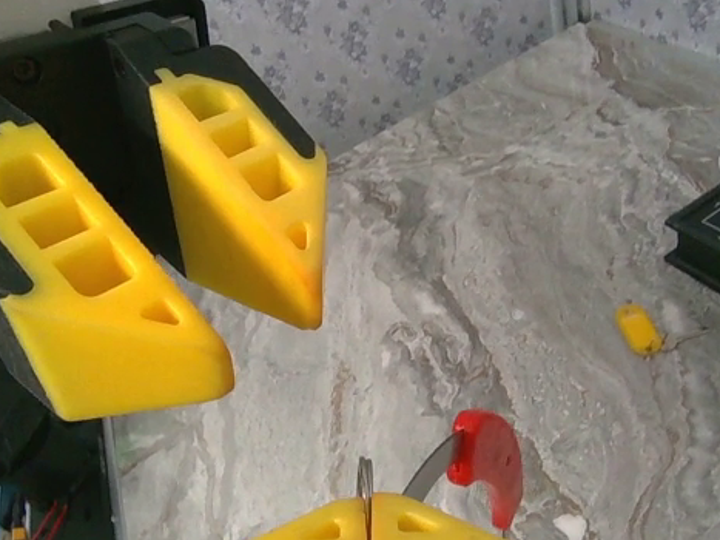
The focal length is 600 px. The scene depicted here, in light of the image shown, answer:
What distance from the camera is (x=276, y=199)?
0.422 feet

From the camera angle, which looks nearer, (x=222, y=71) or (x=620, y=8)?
(x=222, y=71)

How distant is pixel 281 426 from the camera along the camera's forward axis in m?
0.496

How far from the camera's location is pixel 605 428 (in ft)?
1.320

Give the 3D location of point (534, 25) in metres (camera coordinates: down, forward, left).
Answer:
(-0.336, 0.841, -0.240)

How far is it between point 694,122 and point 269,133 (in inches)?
22.81

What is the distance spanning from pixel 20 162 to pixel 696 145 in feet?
1.957

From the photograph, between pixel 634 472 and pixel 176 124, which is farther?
pixel 634 472

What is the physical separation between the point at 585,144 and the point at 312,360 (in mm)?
354

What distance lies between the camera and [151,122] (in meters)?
0.143

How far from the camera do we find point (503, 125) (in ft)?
2.264

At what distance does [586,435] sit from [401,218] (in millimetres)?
305

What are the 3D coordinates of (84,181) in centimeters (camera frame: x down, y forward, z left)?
(-1.7, 11.6, 5.3)

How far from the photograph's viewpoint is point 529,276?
1.703 feet

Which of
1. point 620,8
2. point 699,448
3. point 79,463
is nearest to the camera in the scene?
point 699,448

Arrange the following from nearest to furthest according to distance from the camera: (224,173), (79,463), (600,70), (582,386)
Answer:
(224,173) → (582,386) → (79,463) → (600,70)

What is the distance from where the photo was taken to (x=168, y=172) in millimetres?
147

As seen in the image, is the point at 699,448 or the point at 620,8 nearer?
the point at 699,448

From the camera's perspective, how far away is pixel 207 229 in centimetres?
14.6

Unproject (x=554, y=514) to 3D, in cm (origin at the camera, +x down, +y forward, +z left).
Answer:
(15.6, 37.4, -12.4)

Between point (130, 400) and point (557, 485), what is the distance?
1.125 feet

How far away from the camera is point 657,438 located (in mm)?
386

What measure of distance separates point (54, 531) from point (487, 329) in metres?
0.392
